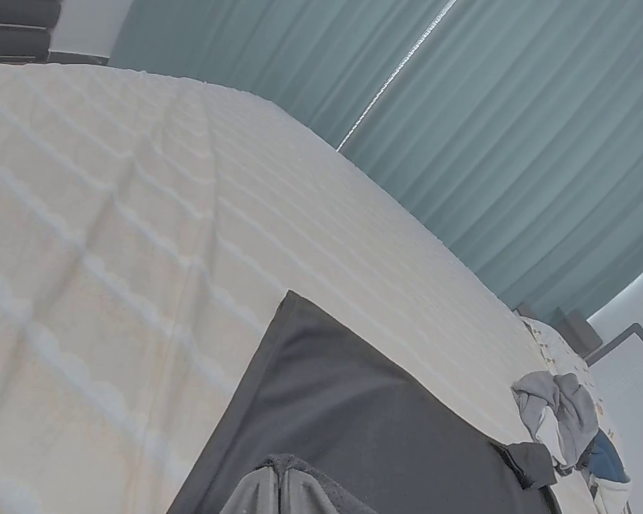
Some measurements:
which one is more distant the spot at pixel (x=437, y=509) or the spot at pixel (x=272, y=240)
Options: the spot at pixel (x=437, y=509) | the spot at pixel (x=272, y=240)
the spot at pixel (x=272, y=240)
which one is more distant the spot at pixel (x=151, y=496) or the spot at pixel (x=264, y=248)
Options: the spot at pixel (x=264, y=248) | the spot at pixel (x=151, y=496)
the spot at pixel (x=264, y=248)
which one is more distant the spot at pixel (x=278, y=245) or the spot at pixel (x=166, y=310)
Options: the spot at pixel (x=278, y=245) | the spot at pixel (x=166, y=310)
the spot at pixel (x=278, y=245)
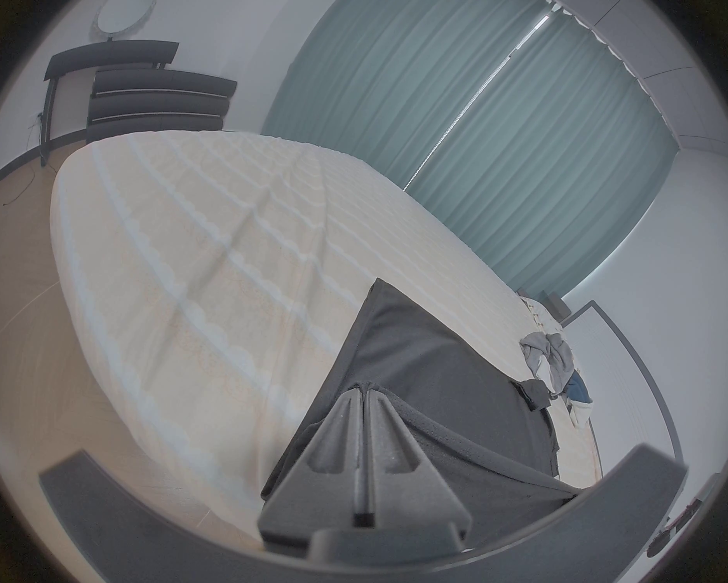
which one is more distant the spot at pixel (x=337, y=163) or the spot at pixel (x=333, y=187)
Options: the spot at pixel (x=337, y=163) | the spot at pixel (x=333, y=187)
the spot at pixel (x=337, y=163)
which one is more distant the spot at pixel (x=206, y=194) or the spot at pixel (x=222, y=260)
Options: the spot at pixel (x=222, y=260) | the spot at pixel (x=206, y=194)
the spot at pixel (x=206, y=194)
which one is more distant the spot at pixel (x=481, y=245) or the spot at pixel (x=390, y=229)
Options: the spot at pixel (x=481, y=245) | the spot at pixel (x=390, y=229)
the spot at pixel (x=481, y=245)
